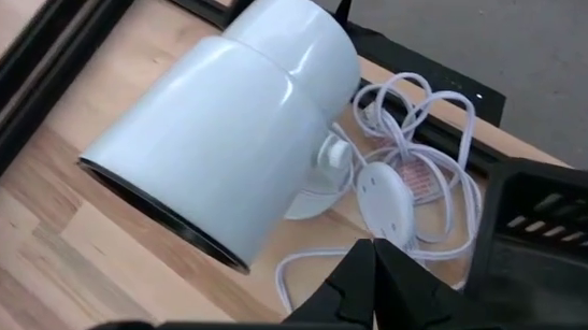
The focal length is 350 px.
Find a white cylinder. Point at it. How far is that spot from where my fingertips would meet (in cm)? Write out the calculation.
Where the fingertips would meet: pixel (373, 252), depth ≈ 10.9 cm
White cylinder: pixel (205, 155), depth ≈ 16.2 cm
Ahead = object depth - fingertip depth = 16.2 - 10.9 = 5.3 cm
Right of the fingertips ≈ -7.3 cm
Down from the fingertips ≈ -3.6 cm
Straight-line distance = sqrt(ahead^2 + right^2 + down^2) = sqrt(5.3^2 + (-7.3)^2 + (-3.6)^2) = 9.7 cm
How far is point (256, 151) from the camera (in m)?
0.175
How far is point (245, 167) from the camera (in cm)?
17.1
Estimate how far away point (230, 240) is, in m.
0.169
